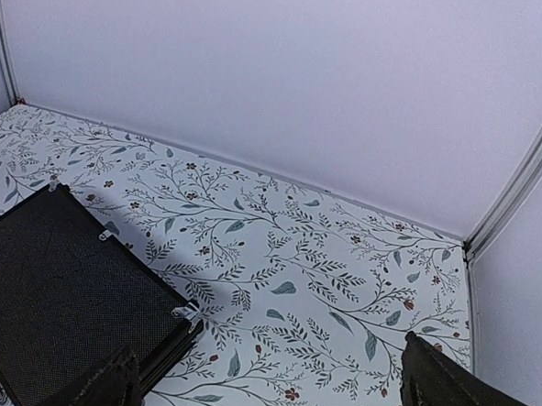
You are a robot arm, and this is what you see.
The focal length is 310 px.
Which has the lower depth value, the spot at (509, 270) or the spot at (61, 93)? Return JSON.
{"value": "spot at (509, 270)"}

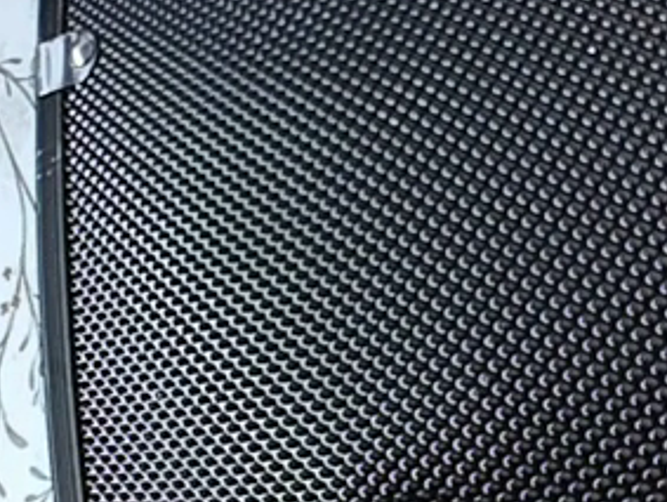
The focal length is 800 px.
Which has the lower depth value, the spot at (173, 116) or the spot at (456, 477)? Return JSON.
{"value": "spot at (456, 477)"}

